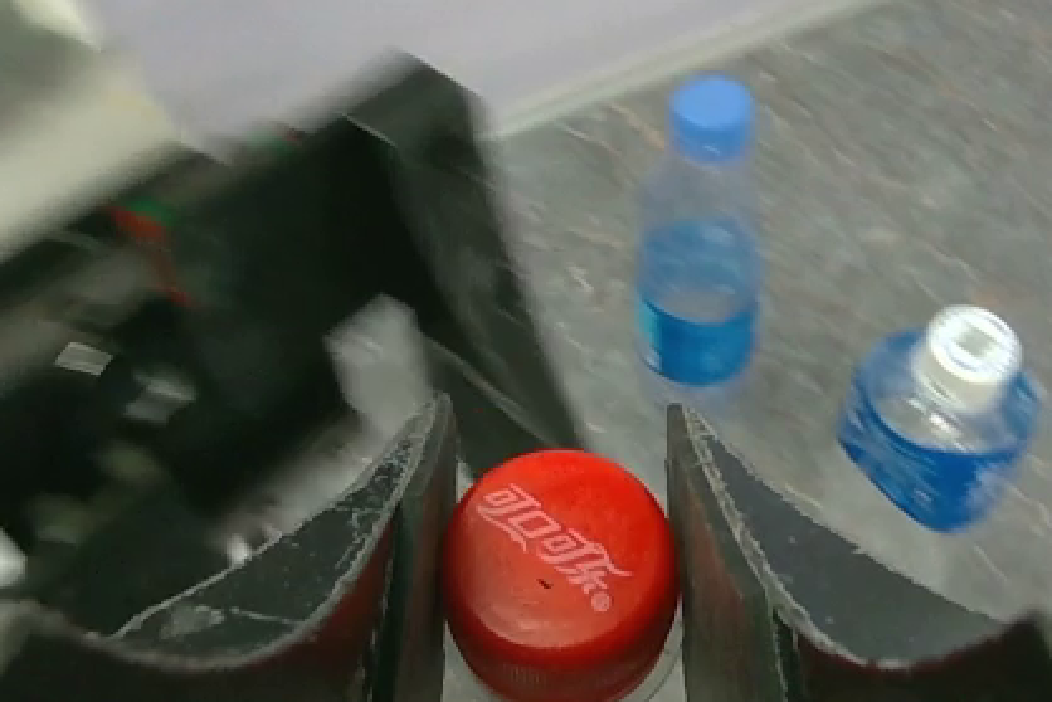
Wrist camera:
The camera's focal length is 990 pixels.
the blue-labelled bottle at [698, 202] is the destination; in depth from the camera, the red cap at [559, 542] goes farther
To reach the white cap at [967, 361], the blue-labelled bottle would have to move horizontally in the image, toward the right.
the on-screen vertical direction for getting the white cap at [967, 361] to the blue cap at [710, 114] is up
the red cap at [559, 542] is the destination; in depth from the camera, the blue cap at [710, 114] goes closer
the white cap at [967, 361] is the destination; in depth from the camera, the red cap at [559, 542] goes farther
